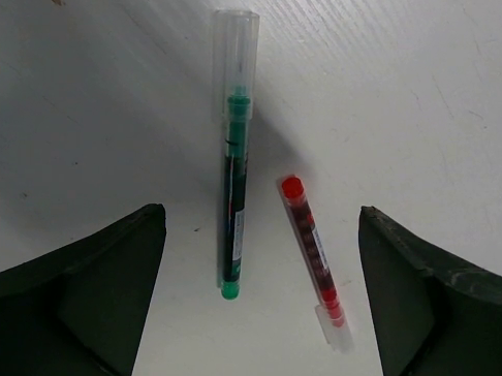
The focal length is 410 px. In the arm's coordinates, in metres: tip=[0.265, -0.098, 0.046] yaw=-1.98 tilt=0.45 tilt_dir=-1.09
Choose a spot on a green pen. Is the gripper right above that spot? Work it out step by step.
Green pen: pixel (232, 186)
Where the gripper would land: (242, 174)
Gap right in the picture ≈ -0.005 m
Gap up in the picture ≈ -0.006 m
Picture right, in the arm's axes = (cos(yaw), sin(yaw)) = (cos(-1.98), sin(-1.98)) = (-0.398, -0.917)
Picture up, in the arm's axes = (-sin(yaw), cos(yaw)) = (0.917, -0.398)
Move = gap right × picture right + gap up × picture up = -0.005 × (-0.398, -0.917) + (-0.006) × (0.917, -0.398) = (-0.004, 0.007) m
Target = tip + move = (0.265, -0.098) + (-0.004, 0.007) = (0.261, -0.091) m
Distance to move = √((-0.004)² + 0.007²) = 0.008 m
Lined up (within 0.02 m)? 0.008 < 0.02, so yes
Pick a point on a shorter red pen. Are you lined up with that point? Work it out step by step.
Shorter red pen: pixel (313, 258)
Where the gripper would land: (242, 174)
Gap right in the picture ≈ 0.035 m
Gap up in the picture ≈ -0.059 m
Picture right, in the arm's axes = (cos(yaw), sin(yaw)) = (cos(-1.98), sin(-1.98)) = (-0.398, -0.917)
Picture up, in the arm's axes = (-sin(yaw), cos(yaw)) = (0.917, -0.398)
Move = gap right × picture right + gap up × picture up = 0.035 × (-0.398, -0.917) + (-0.059) × (0.917, -0.398) = (-0.068, -0.009) m
Target = tip + move = (0.265, -0.098) + (-0.068, -0.009) = (0.197, -0.107) m
Distance to move = √((-0.068)² + (-0.009)²) = 0.069 m
Lined up (within 0.02 m)? 0.069 ≥ 0.02, so no
